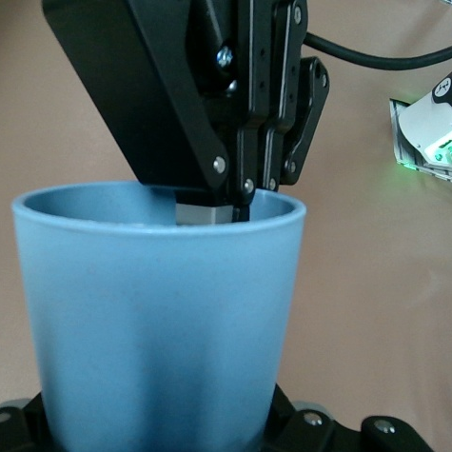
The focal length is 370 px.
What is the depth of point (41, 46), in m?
0.653
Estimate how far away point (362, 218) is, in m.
0.636
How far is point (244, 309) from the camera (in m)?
0.090
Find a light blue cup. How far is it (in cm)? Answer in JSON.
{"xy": [160, 318], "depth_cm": 8.4}
